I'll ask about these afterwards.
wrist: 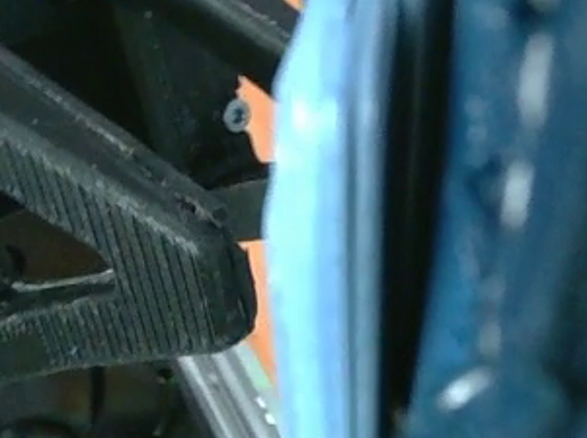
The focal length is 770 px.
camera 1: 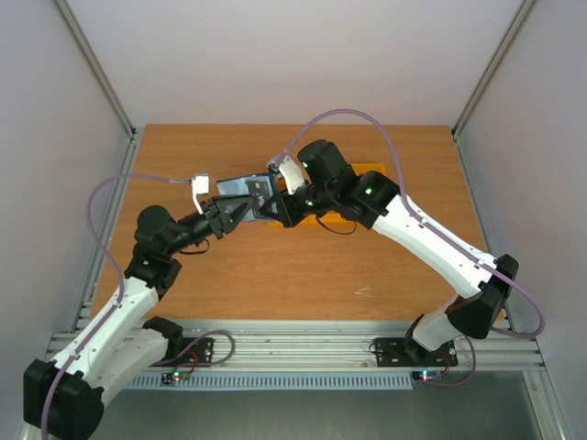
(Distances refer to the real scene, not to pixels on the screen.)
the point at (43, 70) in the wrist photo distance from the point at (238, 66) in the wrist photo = 0.04 meters
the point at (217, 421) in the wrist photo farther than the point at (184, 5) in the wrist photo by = 0.36 meters
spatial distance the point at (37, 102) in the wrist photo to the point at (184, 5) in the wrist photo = 0.04 meters
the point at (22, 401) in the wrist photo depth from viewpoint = 0.39 meters
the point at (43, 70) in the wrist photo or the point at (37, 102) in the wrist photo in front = The point at (37, 102) in the wrist photo
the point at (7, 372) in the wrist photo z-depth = 0.11 meters
